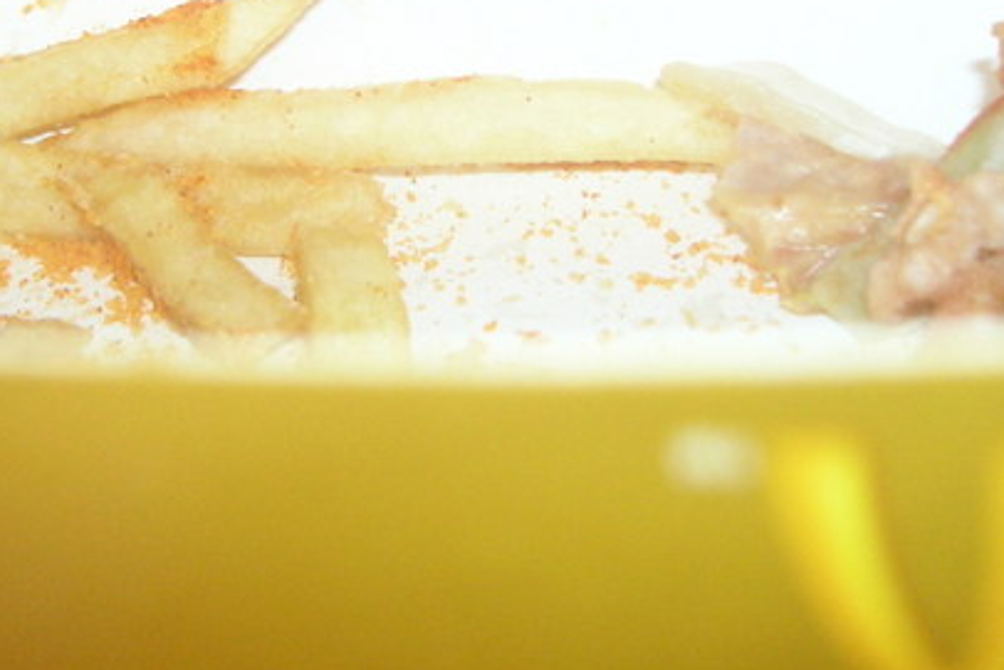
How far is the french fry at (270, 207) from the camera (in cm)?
15.4
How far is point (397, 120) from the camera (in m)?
0.168
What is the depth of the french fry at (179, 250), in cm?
14.2
